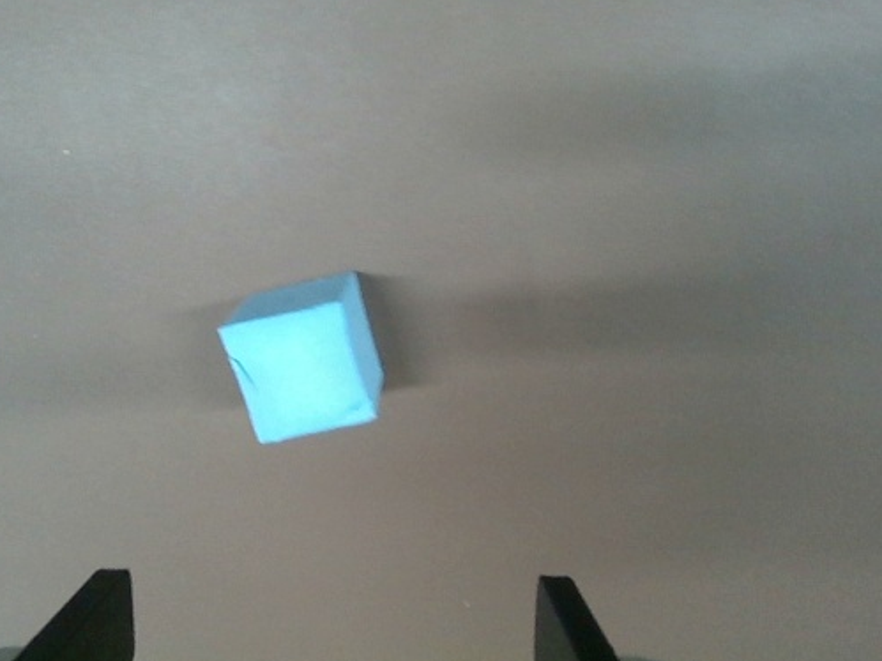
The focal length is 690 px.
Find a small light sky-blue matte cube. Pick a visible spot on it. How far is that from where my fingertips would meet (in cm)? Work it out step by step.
Where the fingertips would meet: pixel (335, 614), depth ≈ 16.4 cm
Small light sky-blue matte cube: pixel (299, 349), depth ≈ 31.6 cm
Forward = object depth − fingertip depth = 31.6 − 16.4 = 15.2 cm
Right of the fingertips ≈ -2.6 cm
Down from the fingertips ≈ -6.5 cm
Total distance = √(forward² + right² + down²) = √(15.2² + (-2.6)² + (-6.5)²) = 16.7 cm
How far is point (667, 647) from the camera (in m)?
0.416
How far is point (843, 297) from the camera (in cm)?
33.9
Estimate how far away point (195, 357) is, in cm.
37.7
